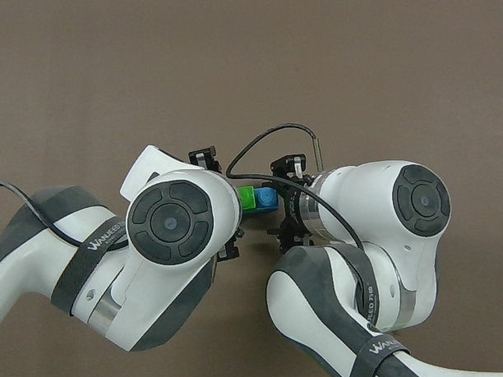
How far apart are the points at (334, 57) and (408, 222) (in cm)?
43.1
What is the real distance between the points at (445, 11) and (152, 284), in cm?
66.0
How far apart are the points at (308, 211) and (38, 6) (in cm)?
57.5
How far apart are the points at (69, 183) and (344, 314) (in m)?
0.54
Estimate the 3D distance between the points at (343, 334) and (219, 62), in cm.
54.0
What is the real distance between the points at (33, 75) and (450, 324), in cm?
74.4
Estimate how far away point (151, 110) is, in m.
0.88
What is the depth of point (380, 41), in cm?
88.6
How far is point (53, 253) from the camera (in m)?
0.48
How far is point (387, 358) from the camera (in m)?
0.45
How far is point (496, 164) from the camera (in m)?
0.86
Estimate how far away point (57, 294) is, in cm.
49.5
